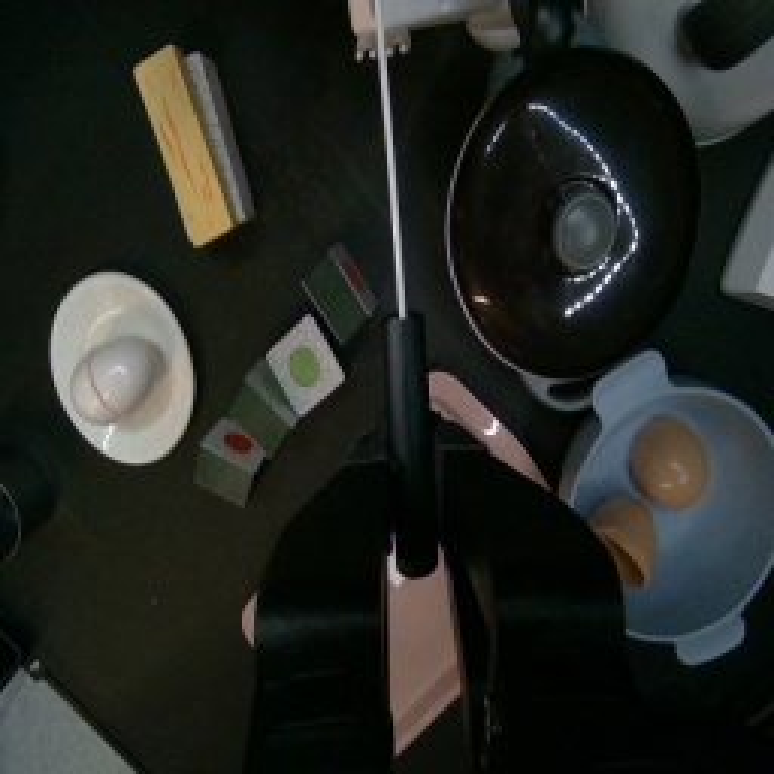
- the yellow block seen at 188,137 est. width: 1.6 inches
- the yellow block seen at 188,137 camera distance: 10.1 inches
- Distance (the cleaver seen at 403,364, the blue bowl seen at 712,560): 10.9 inches
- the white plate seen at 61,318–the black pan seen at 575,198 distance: 12.6 inches
